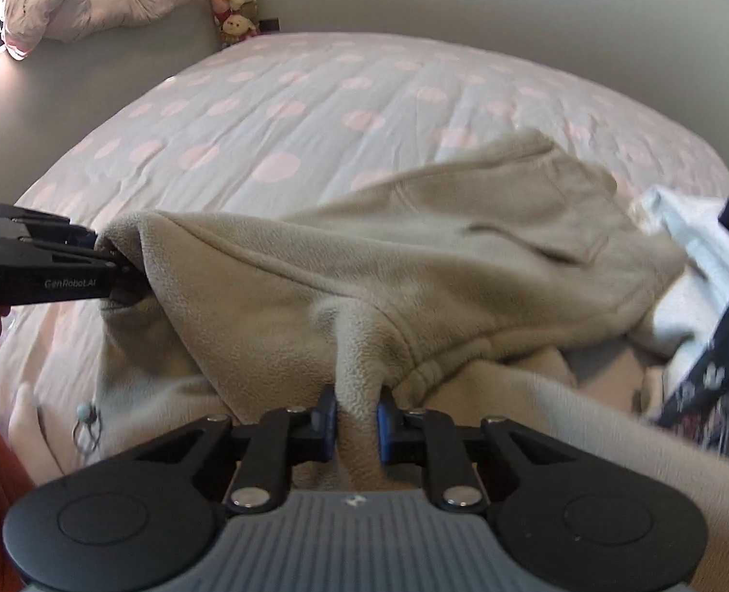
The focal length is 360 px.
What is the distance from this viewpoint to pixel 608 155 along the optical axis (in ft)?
1.753

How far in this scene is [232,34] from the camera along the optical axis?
1.623 meters

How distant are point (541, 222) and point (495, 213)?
0.056 meters

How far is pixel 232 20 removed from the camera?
1.552 metres

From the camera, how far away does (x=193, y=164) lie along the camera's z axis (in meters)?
0.505

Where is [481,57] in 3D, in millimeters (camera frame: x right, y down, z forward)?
(340, -694, 843)

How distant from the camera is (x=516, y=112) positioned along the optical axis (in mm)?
608

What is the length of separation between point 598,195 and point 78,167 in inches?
37.13

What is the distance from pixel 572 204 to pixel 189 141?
0.612m

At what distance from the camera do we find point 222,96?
2.188 feet

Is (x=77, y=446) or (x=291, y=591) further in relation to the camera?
(x=77, y=446)

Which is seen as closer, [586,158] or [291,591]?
[291,591]

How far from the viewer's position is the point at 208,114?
0.613 meters

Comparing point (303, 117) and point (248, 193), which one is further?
point (303, 117)

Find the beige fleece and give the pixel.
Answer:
(412, 271)

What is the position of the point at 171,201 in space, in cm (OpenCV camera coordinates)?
(-27.4, -13.8, 45.5)

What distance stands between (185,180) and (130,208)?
9.7 centimetres

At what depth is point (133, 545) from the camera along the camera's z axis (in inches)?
1.46
